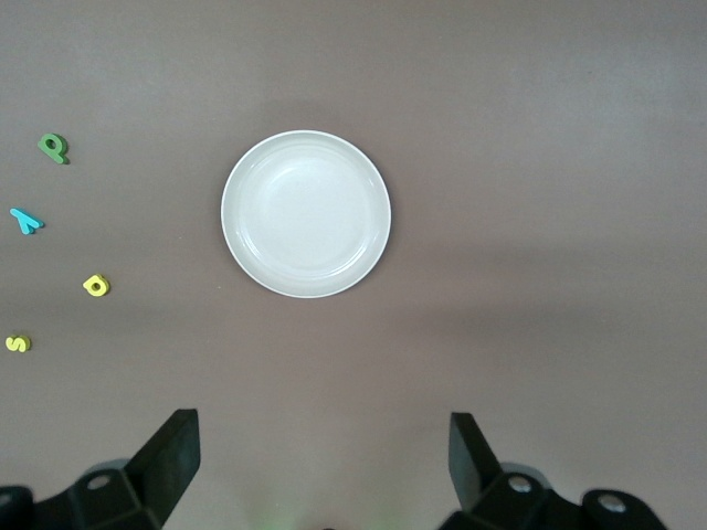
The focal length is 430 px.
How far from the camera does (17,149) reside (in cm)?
49.5

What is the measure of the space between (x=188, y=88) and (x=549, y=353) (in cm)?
56.4

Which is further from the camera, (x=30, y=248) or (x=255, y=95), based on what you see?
(x=30, y=248)

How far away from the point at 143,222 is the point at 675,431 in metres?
0.784

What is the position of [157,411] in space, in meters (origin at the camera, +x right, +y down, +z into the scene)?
(-0.275, 0.200, 0.587)

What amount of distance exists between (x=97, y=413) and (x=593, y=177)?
2.374 feet

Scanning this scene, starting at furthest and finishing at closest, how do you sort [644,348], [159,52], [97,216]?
[644,348], [97,216], [159,52]

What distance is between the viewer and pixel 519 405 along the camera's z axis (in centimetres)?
59.6

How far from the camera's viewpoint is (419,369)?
0.579 meters

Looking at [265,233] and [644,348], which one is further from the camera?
[644,348]

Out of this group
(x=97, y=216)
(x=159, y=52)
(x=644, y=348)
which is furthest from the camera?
(x=644, y=348)

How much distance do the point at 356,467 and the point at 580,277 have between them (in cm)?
40.7

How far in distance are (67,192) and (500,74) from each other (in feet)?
1.741

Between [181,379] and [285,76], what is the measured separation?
411mm

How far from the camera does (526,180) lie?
520 mm

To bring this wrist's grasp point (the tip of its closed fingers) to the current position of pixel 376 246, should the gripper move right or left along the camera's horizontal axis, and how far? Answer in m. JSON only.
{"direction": "right", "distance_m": 0.035}

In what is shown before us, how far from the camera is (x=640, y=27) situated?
480 millimetres

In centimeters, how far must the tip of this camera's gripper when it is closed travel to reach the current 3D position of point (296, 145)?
38.9

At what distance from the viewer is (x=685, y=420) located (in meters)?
0.607

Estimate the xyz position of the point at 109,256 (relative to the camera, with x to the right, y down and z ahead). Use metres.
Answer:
(-0.308, -0.013, 0.532)

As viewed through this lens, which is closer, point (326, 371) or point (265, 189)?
point (265, 189)

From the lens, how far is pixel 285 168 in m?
0.504

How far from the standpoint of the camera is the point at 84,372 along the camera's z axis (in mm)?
570

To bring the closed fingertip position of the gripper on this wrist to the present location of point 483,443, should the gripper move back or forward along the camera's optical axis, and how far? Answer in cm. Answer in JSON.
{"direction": "back", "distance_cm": 3.9}

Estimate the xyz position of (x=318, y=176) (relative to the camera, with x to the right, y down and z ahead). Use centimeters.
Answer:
(-4.5, -10.8, 50.8)

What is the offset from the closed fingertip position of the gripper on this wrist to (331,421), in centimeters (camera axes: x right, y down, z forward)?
(-2.3, 15.6, 43.2)

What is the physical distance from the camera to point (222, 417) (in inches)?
23.30
